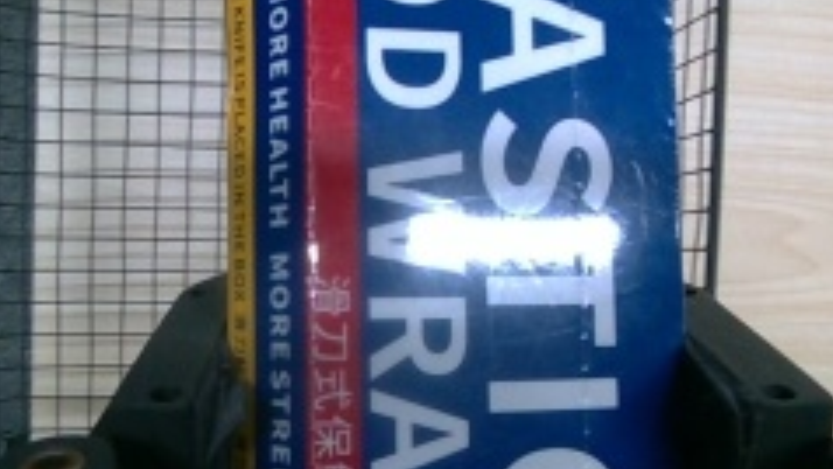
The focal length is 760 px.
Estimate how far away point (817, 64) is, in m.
0.363
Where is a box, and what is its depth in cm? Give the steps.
Location: (460, 330)
Edge pixels: (234, 281), (678, 275)
Size in the image = √((678 − 234)² + (281 − 275)²) = 444 px
True size ≈ 4.9 cm
Distance = focal length × true size / size in the image = 760 × 4.9 / 444 = 8.4 cm
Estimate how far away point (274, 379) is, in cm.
7.8
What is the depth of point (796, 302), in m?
0.369
